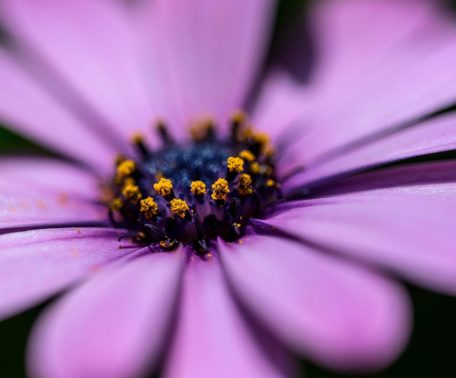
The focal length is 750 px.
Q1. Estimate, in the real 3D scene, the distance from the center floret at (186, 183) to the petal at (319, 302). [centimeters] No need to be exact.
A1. 2

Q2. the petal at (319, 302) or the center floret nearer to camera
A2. petal

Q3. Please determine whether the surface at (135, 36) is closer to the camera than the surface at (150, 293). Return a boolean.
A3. False

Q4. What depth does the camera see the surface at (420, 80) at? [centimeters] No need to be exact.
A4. 6

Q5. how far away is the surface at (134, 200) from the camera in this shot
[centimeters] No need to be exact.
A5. 6

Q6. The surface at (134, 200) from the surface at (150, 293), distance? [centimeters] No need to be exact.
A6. 2

